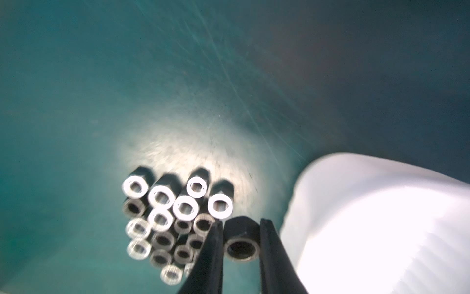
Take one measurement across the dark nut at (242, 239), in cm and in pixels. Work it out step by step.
Physical span ≈ 1.8 cm
Opposite edges: (224, 239), (259, 239)
Apparent span = 259 - 224 = 35 px
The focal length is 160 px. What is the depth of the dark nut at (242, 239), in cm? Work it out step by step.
Distance = focal length × physical span / apparent span = 160 × 1.8 / 35 = 8.2 cm
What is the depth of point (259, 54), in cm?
13.2
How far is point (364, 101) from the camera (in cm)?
14.0
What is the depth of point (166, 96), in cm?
14.2
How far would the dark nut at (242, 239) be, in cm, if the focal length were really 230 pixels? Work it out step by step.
Distance = focal length × physical span / apparent span = 230 × 1.8 / 35 = 11.8 cm
